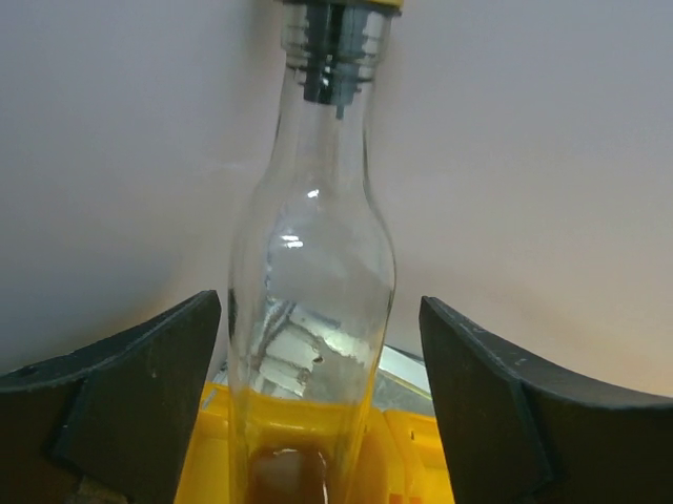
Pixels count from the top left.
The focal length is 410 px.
### So which is further, pixel [612, 147] or pixel [626, 306]?
Pixel [626, 306].

### Compared with pixel [86, 399], is pixel [491, 120] closer to the camera? True or false?
False.

### Quick one: depth of pixel [474, 310], in inches?
Roughly 9.8 inches.

### Depth-wise, which is further back, pixel [667, 301] or pixel [163, 339]?
Pixel [667, 301].

### how far away is pixel [474, 310] from pixel [86, 399]
(Unit: inches)
Roughly 8.6 inches.

### Distance of pixel [626, 306] relative to pixel [612, 147], in inches?
Roughly 3.7 inches.

### What is the direct line distance between pixel [667, 301] and pixel [491, 120], in inches?
Roughly 4.8 inches.

